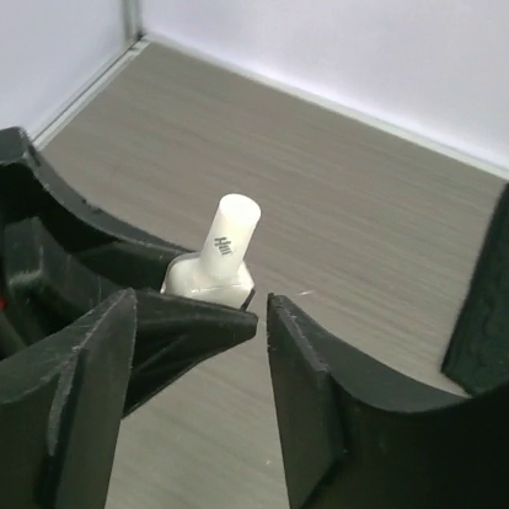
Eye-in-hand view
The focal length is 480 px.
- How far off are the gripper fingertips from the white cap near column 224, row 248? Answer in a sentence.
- The straight-line distance between the gripper tips and the white cap near column 224, row 248 is 0.033 m.
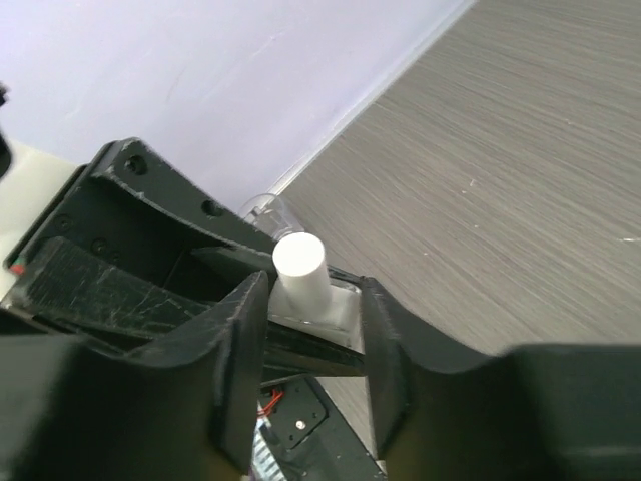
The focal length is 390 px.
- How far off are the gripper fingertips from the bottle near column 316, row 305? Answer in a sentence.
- The straight-line distance between the gripper tips and the bottle near column 316, row 305 is 0.016 m.
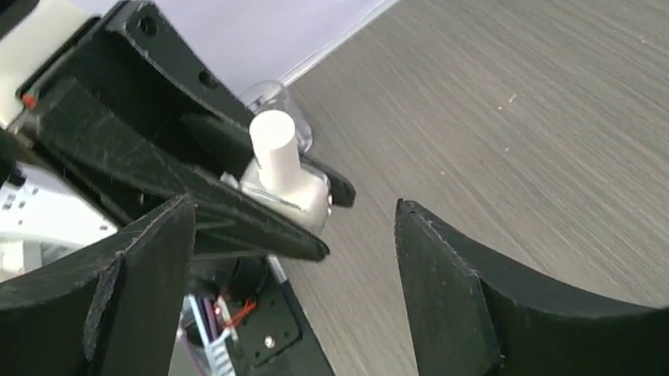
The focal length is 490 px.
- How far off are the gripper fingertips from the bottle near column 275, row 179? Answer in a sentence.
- The straight-line distance between the gripper tips and the bottle near column 275, row 179 is 0.033 m.
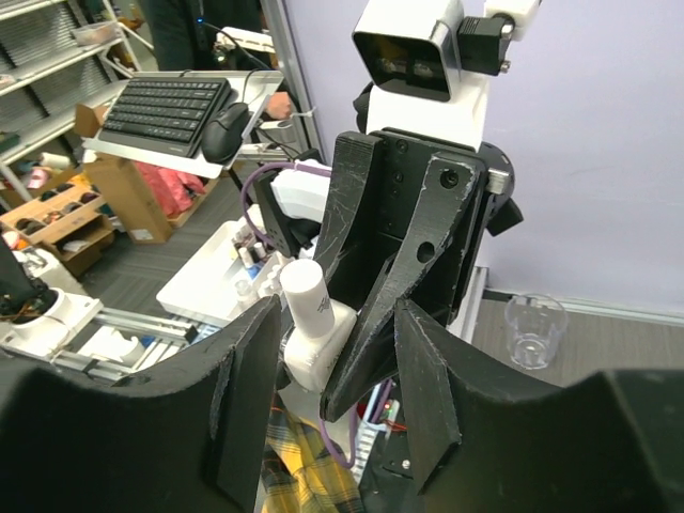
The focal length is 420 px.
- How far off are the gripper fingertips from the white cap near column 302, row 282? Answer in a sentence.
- The straight-line distance between the gripper tips and the white cap near column 302, row 282 is 0.014 m.
